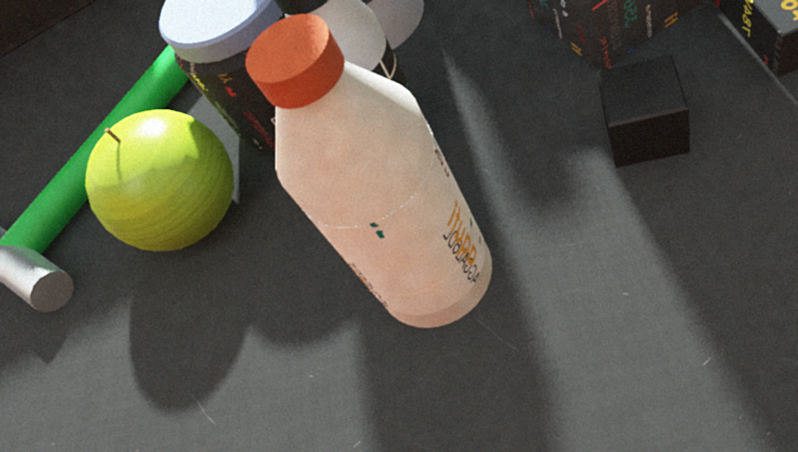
Ranking the block at 645,111 and the bottle at 370,175 by depth, the farther comes out as the block.
The block at 645,111 and the bottle at 370,175 are 14.6 cm apart.
The z-distance from the camera to the spot at 274,280 is 38.7 cm.
In this image, the depth of the spot at 248,152 is roughly 44.9 cm.
From the viewpoint of this photo, the spot at 111,411 is 37.9 cm away.
In the depth comparison of the spot at 425,134 and the spot at 373,44, the closer one is the spot at 425,134.
The camera's distance to the spot at 674,149 comes out to 33.5 cm.
distance from the spot at 425,134 to the spot at 674,149 is roughly 14.3 cm
